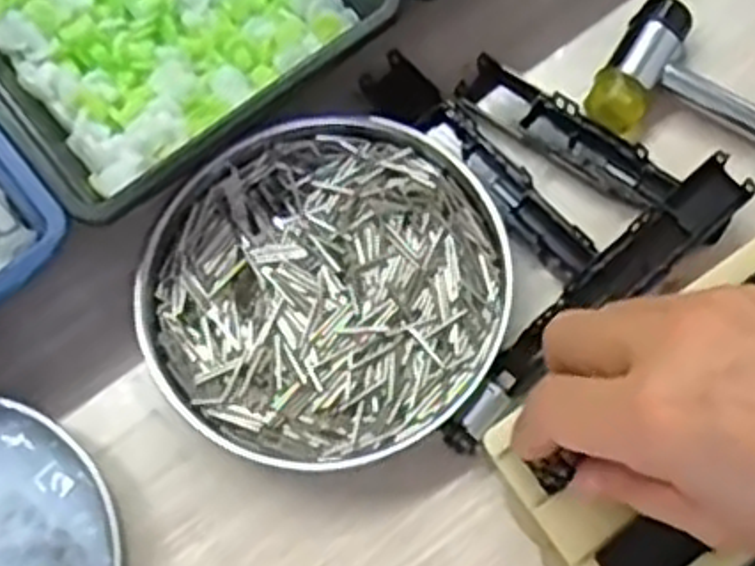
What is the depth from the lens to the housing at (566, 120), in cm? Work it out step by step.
Opposite edges: (473, 75), (668, 195)
Real size across the view ≈ 9.3 cm
Apparent size = √((668 - 473)² + (195 - 75)²) = 229 px
Focal length ≈ 1040 px
Distance = focal length · real size / apparent size = 1040 · 9.3 / 229 = 42.2 cm
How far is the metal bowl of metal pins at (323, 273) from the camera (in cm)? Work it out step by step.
Opposite edges: (133, 293), (513, 293)
Real size across the view ≈ 14.5 cm
Apparent size = 513 - 133 = 380 px
Distance = focal length · real size / apparent size = 1040 · 14.5 / 380 = 39.7 cm
